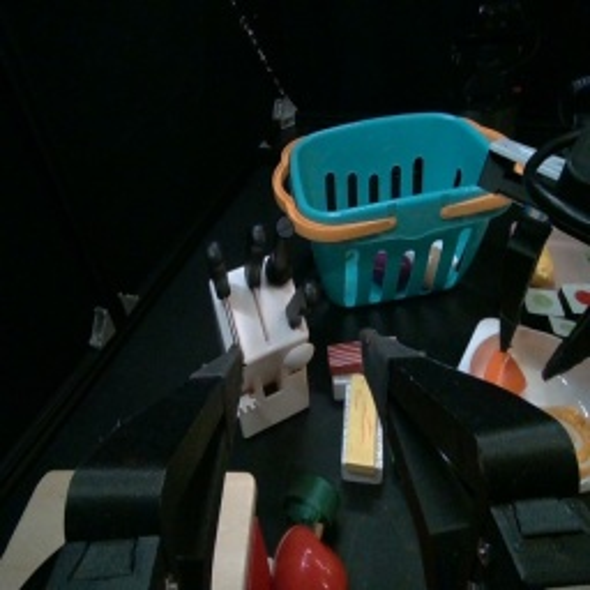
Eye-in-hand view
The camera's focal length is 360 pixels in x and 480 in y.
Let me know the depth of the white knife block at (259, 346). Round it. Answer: 0.29 m.
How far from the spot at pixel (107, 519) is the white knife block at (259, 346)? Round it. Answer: 0.22 m.
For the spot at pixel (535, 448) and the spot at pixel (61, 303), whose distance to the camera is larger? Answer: The spot at pixel (61, 303).
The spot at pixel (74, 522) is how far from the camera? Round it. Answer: 0.07 m.
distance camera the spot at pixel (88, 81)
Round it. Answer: 0.40 m.
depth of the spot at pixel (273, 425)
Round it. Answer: 0.36 m.
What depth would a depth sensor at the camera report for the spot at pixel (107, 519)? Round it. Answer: 0.07 m.
